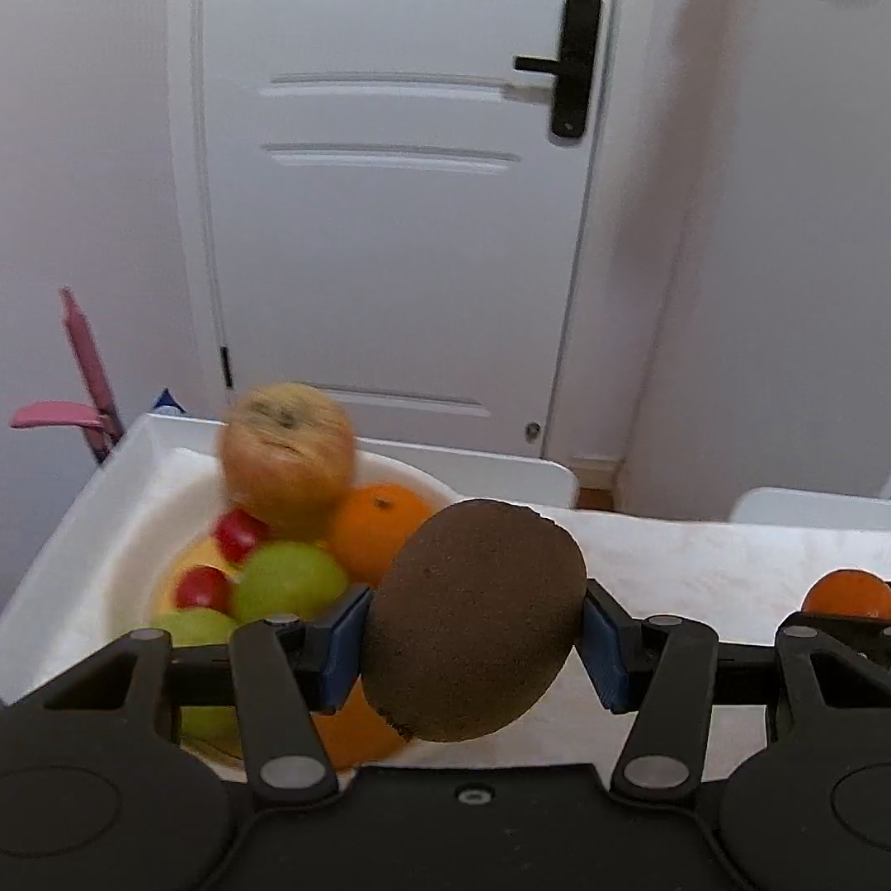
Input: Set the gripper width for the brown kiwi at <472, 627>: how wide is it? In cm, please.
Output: About 4.4 cm.
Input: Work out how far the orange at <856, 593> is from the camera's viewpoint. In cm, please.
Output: 17.2 cm, roughly.
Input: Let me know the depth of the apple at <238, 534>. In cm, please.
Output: Maybe 29.7 cm.
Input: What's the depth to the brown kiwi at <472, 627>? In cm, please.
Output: About 12.4 cm.
